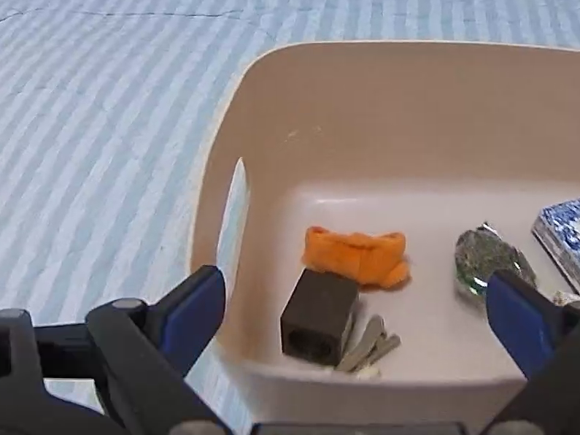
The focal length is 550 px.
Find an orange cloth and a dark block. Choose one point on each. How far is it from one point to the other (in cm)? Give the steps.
Orange cloth: pixel (375, 260), depth ≈ 30.1 cm
Dark block: pixel (318, 313), depth ≈ 27.0 cm
Offset across the image ≈ 3.7 cm
Depth offset = 30.1 - 27.0 = 3.1 cm
Total distance = √(offset across the image² + depth offset²) = √(3.7² + 3.1²) = 4.8 cm
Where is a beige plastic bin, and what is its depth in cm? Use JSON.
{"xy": [427, 141], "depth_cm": 35.0}
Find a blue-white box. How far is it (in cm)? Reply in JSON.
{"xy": [577, 234], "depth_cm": 32.5}
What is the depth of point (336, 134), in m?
0.345
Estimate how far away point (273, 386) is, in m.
0.167
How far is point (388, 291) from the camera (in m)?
0.315
